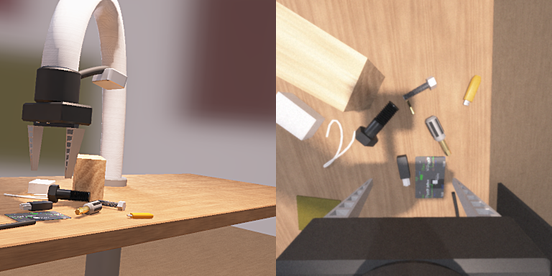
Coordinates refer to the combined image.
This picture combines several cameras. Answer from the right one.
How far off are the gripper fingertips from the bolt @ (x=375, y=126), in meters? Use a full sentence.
From the end effector fingertips to the bolt @ (x=375, y=126) it is 0.094m.
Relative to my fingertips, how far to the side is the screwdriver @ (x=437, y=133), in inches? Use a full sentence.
The horizontal offset in the image from the tool tip to the screwdriver @ (x=437, y=133) is 1.5in right.
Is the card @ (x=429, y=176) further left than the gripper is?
no
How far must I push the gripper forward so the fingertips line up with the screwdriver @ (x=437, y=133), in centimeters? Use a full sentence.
Along where the gripper points, the separation between its tips and the screwdriver @ (x=437, y=133) is 4.1cm.
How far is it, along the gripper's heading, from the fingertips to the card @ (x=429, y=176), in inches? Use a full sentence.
For the fingertips to be even with the card @ (x=429, y=176), the arm must advance 2.4in.
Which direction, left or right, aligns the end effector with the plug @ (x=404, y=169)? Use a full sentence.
With respect to the fingers, the plug @ (x=404, y=169) is located on the left.
